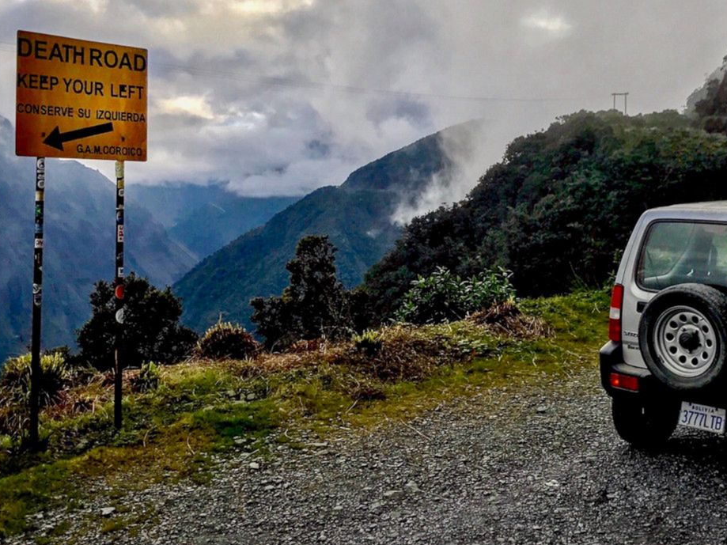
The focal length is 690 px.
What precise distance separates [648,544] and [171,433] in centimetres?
410

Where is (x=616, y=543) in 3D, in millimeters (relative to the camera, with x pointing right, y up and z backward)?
(1504, -1613, -3987)

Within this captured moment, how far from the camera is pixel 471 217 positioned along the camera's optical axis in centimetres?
4633

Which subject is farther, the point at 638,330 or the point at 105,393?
the point at 105,393

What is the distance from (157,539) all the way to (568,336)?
6427 millimetres

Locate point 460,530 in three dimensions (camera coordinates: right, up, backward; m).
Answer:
(0.62, -1.62, -4.34)

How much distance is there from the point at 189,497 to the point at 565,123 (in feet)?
162

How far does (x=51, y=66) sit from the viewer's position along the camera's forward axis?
548 cm

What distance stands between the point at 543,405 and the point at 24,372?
16.3 ft

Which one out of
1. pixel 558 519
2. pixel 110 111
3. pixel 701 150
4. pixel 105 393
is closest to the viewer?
pixel 558 519

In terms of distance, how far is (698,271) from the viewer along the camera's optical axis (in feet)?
15.0

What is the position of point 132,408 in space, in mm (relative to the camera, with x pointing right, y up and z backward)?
(-2131, -1271, -6854)

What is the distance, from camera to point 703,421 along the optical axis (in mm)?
4428

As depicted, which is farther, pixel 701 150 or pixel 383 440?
pixel 701 150

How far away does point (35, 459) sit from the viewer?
18.8 ft

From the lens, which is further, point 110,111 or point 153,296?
point 153,296

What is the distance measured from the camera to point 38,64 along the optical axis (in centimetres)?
541

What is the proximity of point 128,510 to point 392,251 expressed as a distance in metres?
41.9

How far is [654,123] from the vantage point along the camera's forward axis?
53.7 metres

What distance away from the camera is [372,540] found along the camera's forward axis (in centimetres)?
432

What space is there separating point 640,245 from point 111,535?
4.08m

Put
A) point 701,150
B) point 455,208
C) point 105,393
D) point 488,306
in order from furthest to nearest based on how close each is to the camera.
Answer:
point 455,208 → point 701,150 → point 488,306 → point 105,393

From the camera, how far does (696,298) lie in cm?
420
